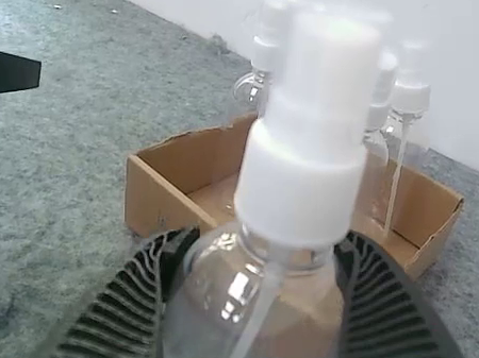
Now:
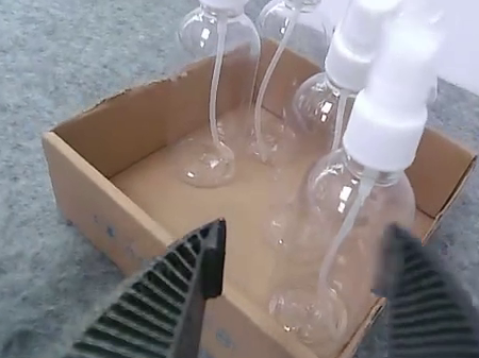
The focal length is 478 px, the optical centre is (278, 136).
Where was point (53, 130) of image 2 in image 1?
[134, 155]
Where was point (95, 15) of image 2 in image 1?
[149, 86]
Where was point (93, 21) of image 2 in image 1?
[148, 90]
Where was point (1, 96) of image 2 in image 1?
[78, 139]
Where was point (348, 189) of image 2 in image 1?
moved
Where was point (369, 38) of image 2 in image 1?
[377, 90]
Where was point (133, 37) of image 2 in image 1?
[181, 104]
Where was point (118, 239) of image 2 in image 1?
hidden
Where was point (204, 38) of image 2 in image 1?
[253, 95]
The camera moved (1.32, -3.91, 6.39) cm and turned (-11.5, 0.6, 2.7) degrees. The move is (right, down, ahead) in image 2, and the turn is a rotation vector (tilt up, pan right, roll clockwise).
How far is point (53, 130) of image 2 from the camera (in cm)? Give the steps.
In image 1: (134, 155)
Lens distortion: small
With the camera's turn undone = (134, 155) rotated by (11.5, -0.6, -2.7) degrees = (126, 65)
Shift in x = 126 - 53 = 73 px
Pixels from centre = 126 - 278 = -152 px
Depth = (focal length × move right - pixels from centre × move ahead) / shift = (478 × 1.32 - (-152) × 6.39) / 73 = (630.96 - (-971.28)) / 73 = 1602.24 / 73 = 21.9 cm
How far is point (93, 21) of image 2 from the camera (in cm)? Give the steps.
In image 1: (148, 90)
Lens distortion: small
With the camera's turn undone = (148, 90) rotated by (11.5, -0.6, -2.7) degrees = (133, -4)
Shift in x = 133 - 93 = 40 px
Pixels from centre = 133 - 278 = -145 px
Depth = (focal length × move right - pixels from centre × move ahead) / shift = (478 × 1.32 - (-145) × 6.39) / 40 = (630.96 - (-926.55)) / 40 = 1557.51 / 40 = 38.9 cm
